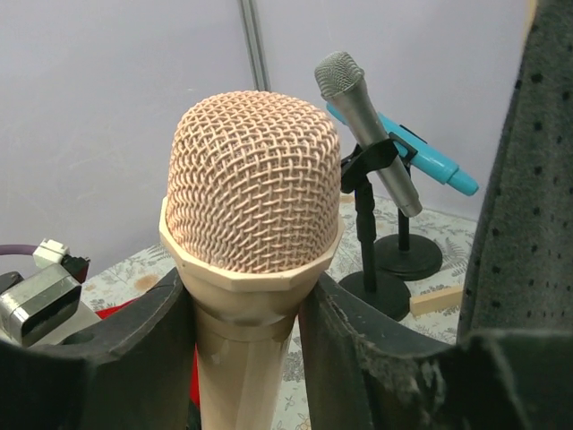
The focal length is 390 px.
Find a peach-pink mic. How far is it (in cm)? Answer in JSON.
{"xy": [253, 227], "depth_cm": 9.2}
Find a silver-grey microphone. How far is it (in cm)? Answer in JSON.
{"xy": [340, 80], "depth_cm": 39.5}
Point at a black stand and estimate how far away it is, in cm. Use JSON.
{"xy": [377, 287], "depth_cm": 55.5}
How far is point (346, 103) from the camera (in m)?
0.410
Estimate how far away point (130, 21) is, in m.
0.744
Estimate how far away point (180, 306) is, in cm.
10.4
